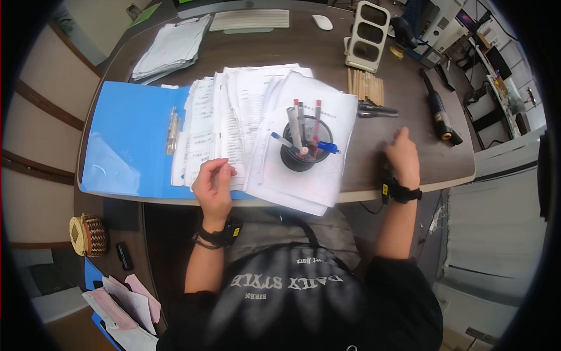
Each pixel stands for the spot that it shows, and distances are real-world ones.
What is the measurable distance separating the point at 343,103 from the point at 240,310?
1.636ft

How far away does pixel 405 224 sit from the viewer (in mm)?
320

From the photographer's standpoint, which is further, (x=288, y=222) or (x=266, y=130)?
(x=288, y=222)

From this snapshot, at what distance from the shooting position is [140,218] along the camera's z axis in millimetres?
490

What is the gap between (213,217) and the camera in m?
0.327

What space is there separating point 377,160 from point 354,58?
314 mm

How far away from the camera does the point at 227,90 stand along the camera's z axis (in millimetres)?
398

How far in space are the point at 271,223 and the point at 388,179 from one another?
343mm

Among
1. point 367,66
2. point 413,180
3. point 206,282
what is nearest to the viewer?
point 413,180

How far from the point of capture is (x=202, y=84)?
15.87 inches

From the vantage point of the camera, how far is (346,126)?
1.325 ft

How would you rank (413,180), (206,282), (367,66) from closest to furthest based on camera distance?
(413,180) < (206,282) < (367,66)

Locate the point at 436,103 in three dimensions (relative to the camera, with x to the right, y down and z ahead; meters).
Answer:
(0.604, -0.278, 0.436)

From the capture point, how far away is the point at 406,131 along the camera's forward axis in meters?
0.348

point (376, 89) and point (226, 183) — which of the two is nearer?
point (226, 183)

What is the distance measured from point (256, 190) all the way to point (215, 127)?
177 millimetres

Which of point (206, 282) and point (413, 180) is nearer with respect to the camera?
point (413, 180)

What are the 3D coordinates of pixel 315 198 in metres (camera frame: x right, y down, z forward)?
(0.082, 0.045, 0.379)

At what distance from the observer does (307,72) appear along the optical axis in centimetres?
43.6

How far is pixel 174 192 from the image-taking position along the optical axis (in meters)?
0.377

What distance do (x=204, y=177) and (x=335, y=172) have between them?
0.892 ft

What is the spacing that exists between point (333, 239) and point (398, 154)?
299mm

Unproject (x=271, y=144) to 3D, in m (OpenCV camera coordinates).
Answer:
(-0.012, -0.071, 0.392)
